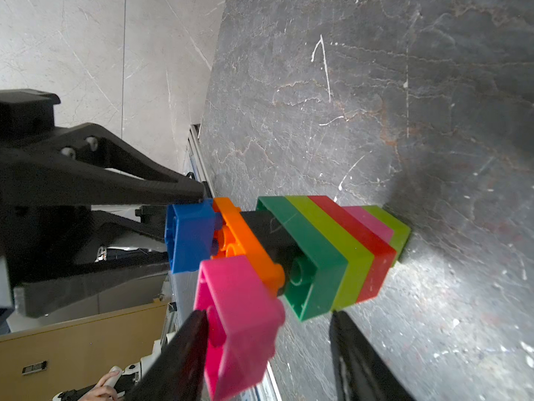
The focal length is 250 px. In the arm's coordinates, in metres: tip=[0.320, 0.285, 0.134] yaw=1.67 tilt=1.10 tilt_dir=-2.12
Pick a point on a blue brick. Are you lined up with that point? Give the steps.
Blue brick: at (187, 236)
Where the gripper would land if lowered straight down: (275, 321)
Gap right in the picture ≈ -0.050 m
Gap up in the picture ≈ 0.027 m
Picture right, in the arm's axes = (cos(yaw), sin(yaw)) = (cos(1.67), sin(1.67)) = (-0.099, 0.995)
Picture up, in the arm's axes = (-sin(yaw), cos(yaw)) = (-0.995, -0.099)
Move = gap right * picture right + gap up * picture up = -0.050 * (-0.099, 0.995) + 0.027 * (-0.995, -0.099) = (-0.022, -0.052) m
New position = tip + move = (0.320, 0.285) + (-0.022, -0.052) = (0.298, 0.233) m
Distance to move = sqrt((-0.022)^2 + (-0.052)^2) = 0.056 m
Lined up (within 0.02 m)? 0.056 >= 0.02, so no
